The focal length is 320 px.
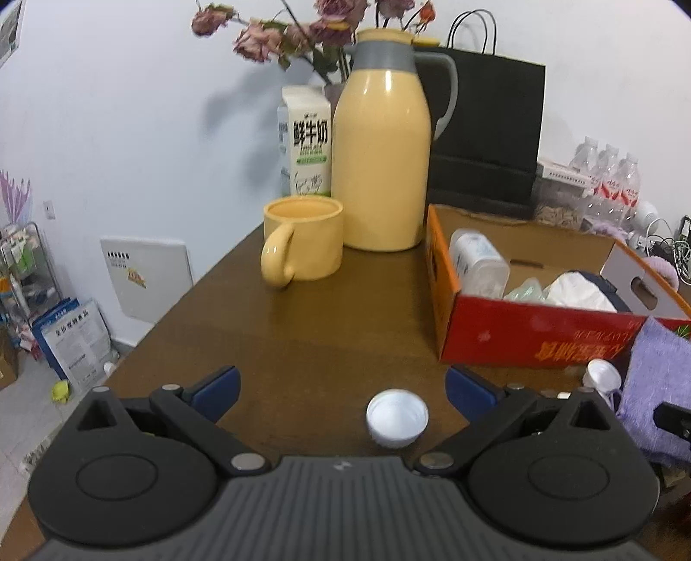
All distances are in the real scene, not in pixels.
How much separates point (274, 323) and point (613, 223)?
0.727 metres

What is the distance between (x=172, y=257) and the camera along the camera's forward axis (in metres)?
0.869

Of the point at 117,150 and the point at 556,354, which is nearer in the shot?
the point at 556,354

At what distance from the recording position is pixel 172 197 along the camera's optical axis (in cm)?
77.8

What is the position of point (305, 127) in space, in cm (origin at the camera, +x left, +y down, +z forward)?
(6.1, -25.5, 46.6)

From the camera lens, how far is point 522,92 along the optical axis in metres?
0.405

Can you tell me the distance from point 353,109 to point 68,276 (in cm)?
147.0

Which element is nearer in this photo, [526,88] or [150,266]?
[526,88]

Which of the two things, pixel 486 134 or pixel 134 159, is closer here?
pixel 486 134

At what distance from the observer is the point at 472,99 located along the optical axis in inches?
17.59

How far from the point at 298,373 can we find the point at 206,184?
26.19 inches

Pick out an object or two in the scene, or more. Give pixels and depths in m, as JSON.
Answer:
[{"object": "box", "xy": [540, 341], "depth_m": 0.234}, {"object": "yellow mug", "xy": [305, 242], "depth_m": 0.353}, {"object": "white bottle cap", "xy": [397, 417], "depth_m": 0.199}]

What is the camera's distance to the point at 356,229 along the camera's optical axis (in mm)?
439

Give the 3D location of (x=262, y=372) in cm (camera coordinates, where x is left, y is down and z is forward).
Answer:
(6.7, 6.9, 25.4)

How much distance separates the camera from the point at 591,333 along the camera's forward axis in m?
0.220

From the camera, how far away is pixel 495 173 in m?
0.493

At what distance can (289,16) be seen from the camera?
49.0cm

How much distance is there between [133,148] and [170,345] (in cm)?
77.4
